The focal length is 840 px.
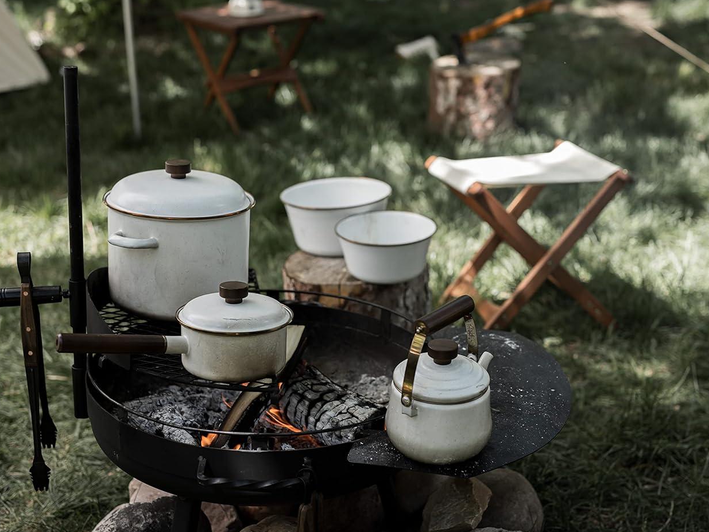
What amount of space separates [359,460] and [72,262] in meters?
0.84

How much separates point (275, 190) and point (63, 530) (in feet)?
8.77

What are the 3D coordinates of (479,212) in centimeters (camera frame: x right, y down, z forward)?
(51, -22, 343)

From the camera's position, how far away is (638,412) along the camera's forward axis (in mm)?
2987

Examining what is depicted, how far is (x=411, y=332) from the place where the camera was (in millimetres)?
2416

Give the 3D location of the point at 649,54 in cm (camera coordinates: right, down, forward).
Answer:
(275, -198, 782)

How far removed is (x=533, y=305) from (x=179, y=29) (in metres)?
5.86

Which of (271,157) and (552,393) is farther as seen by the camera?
(271,157)

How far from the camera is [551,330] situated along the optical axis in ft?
11.9

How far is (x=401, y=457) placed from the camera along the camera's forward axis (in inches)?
73.3

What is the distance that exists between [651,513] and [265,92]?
5124 mm

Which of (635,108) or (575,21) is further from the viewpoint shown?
(575,21)

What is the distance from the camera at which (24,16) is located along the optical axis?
8.33 m

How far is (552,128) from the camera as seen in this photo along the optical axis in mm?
5867

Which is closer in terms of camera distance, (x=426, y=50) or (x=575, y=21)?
(x=426, y=50)

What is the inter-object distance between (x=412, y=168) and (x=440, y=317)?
3.48m

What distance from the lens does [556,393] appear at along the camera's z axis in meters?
2.14

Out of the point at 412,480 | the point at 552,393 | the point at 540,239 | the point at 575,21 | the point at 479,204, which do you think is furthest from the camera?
the point at 575,21

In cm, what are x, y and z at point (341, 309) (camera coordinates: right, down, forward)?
(-4, 15, 282)

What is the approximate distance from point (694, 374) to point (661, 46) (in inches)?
223

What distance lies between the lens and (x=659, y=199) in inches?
187

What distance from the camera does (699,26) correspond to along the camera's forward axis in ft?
27.7

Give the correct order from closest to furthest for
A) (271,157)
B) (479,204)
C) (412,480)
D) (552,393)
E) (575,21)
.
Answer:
(552,393), (412,480), (479,204), (271,157), (575,21)
